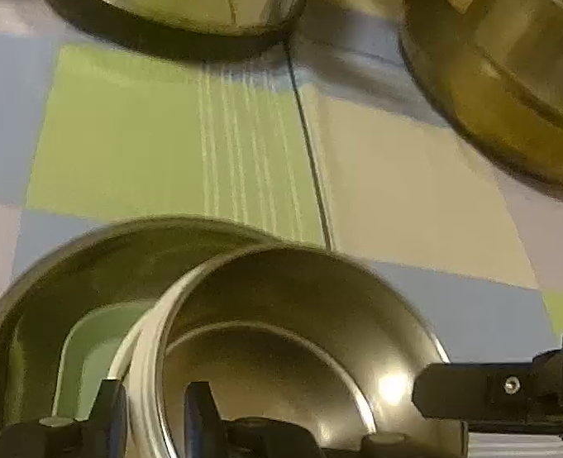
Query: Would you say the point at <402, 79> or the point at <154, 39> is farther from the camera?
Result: The point at <402, 79>
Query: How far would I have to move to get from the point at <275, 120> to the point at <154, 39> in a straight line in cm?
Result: 10.1 centimeters
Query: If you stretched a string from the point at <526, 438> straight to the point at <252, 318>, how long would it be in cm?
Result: 22.0 centimeters
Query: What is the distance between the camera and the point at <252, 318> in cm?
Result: 21.8 centimeters
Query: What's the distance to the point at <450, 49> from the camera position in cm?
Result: 46.8 centimeters
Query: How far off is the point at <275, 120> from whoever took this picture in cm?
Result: 42.5 centimeters
